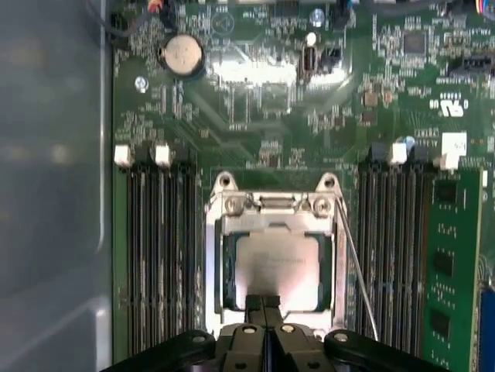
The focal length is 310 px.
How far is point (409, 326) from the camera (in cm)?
16.3
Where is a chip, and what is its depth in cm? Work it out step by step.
Location: (414, 40)
Opposite edges: (414, 32), (414, 54)
Size in the image = 54 - 32 = 22 px
True size ≈ 1.1 cm
Distance from the camera = focal length × true size / size in the image = 310 × 1.1 / 22 = 15.5 cm
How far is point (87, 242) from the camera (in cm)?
15.0
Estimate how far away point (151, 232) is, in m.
0.167
